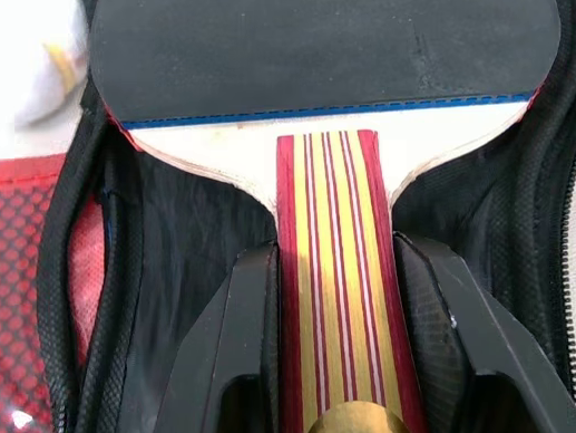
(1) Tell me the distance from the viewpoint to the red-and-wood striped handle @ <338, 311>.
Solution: It's about 7.9 centimeters away.
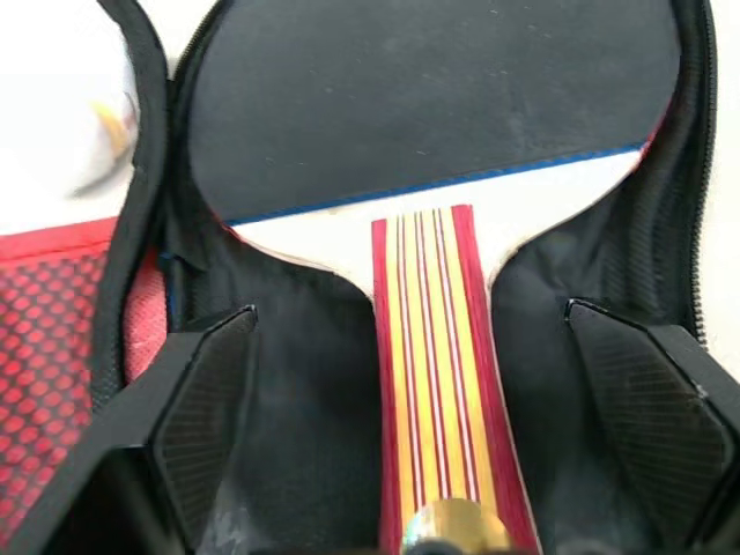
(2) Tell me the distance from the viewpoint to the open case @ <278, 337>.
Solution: It's about 12.1 centimeters away.
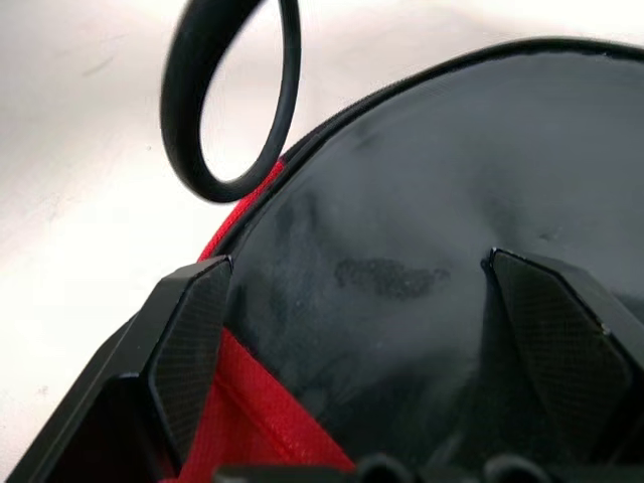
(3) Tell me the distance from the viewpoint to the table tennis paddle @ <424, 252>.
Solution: It's about 10.8 centimeters away.
